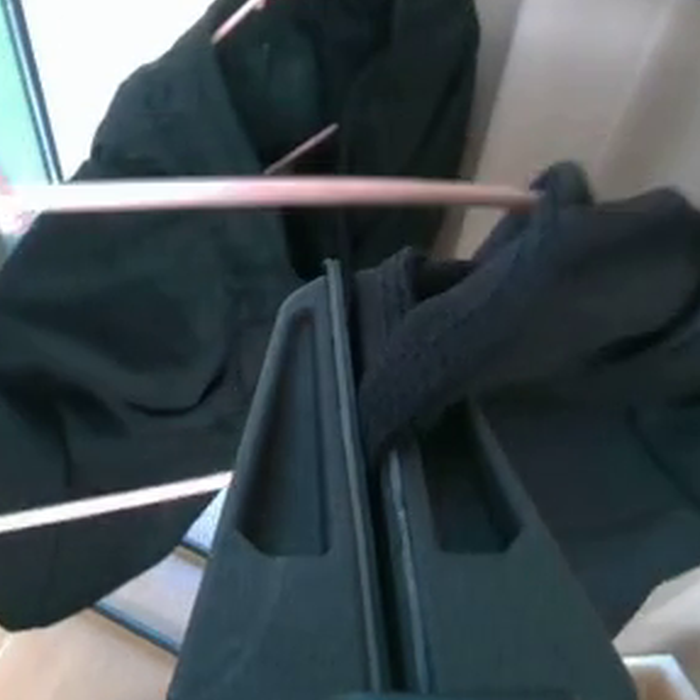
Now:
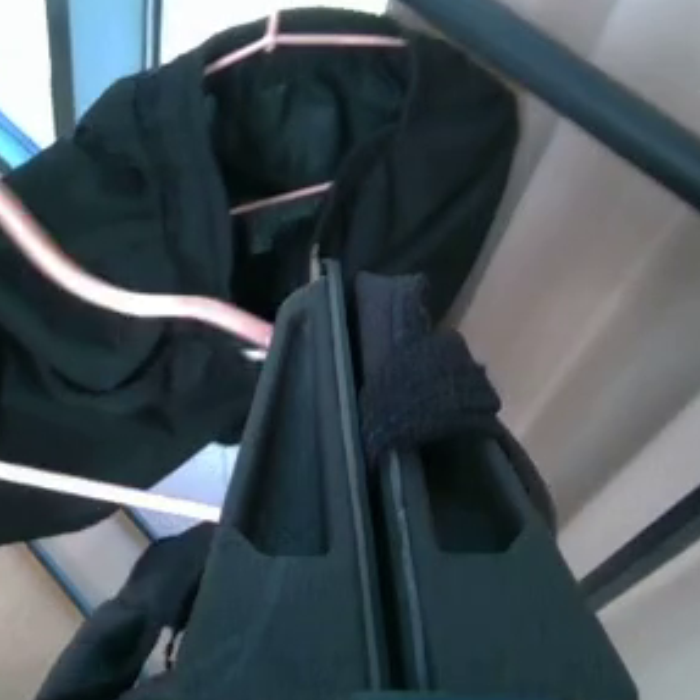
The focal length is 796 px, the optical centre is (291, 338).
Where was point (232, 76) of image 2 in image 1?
[229, 45]
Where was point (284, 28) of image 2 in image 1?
out of view
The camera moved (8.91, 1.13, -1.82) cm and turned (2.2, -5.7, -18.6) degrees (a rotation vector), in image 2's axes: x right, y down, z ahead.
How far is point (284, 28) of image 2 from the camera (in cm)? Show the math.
Match in image 1: out of view, so can't triangulate
Depth by eye ≈ 43.7 cm
